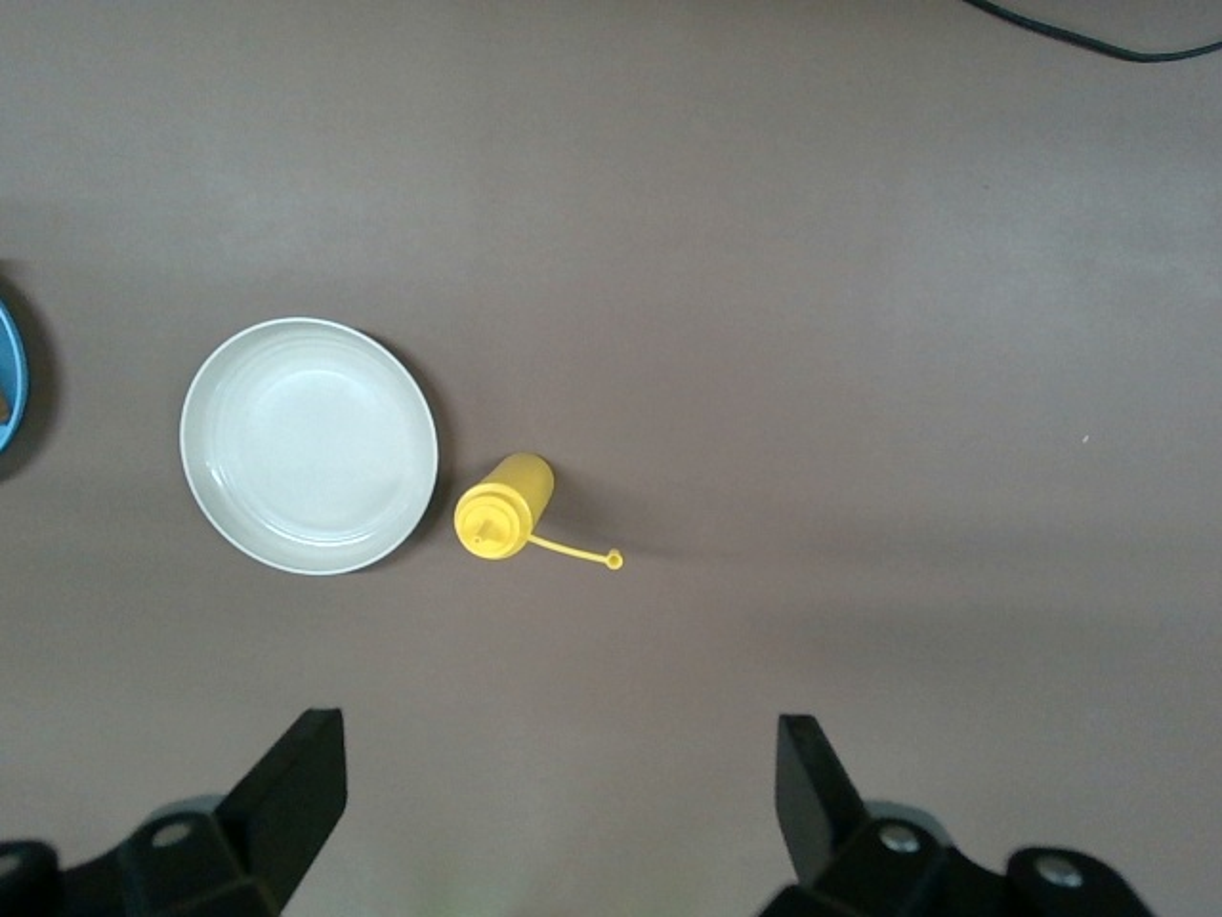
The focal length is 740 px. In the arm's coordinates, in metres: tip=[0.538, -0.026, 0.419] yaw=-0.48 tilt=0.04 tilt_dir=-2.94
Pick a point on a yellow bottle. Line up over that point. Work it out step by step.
Yellow bottle: at (499, 514)
Going straight down, the gripper lands at: (613, 462)
Offset right in the image ~ -0.063 m
Offset up in the image ~ -0.008 m
Image right, in the arm's axes = (cos(yaw), sin(yaw)) = (cos(-0.48), sin(-0.48)) = (0.887, -0.462)
Image up, in the arm's axes = (-sin(yaw), cos(yaw)) = (0.462, 0.887)
Move = offset right * image right + offset up * image up = -0.063 * (0.887, -0.462) + (-0.008) * (0.462, 0.887) = (-0.060, 0.022) m
Target = tip + move = (0.538, -0.026) + (-0.060, 0.022) = (0.478, -0.004) m
Length of the move = sqrt((-0.060)**2 + 0.022**2) = 0.064 m
Lined up to begin with (within 0.02 m)? 0.064 >= 0.02, so no
